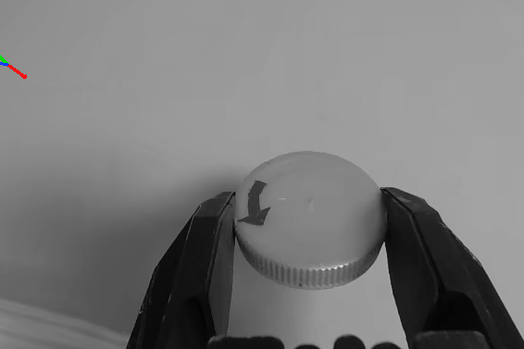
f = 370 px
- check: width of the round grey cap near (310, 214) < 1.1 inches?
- No
